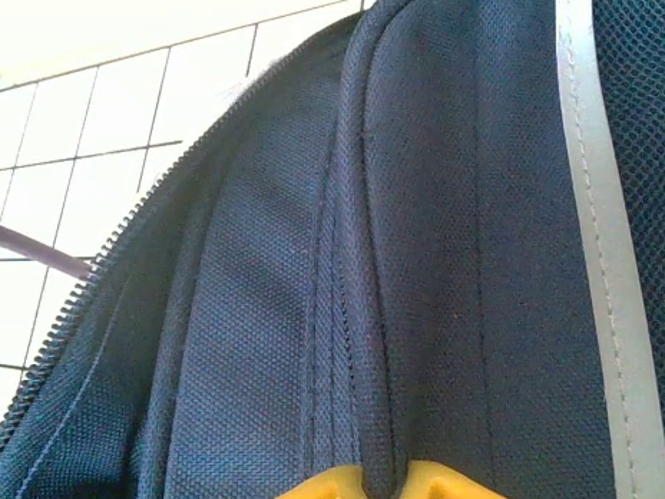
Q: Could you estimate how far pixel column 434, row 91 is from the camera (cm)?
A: 12.2 cm
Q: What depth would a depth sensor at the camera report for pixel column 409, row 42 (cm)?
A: 12.0 cm
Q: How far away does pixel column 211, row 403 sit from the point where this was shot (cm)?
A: 11.7 cm
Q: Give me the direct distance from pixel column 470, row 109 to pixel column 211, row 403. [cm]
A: 8.5 cm
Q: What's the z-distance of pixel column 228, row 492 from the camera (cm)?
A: 11.0 cm
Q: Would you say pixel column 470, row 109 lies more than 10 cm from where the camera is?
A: Yes
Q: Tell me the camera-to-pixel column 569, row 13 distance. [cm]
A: 13.0 cm
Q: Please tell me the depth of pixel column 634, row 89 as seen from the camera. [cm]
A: 12.3 cm
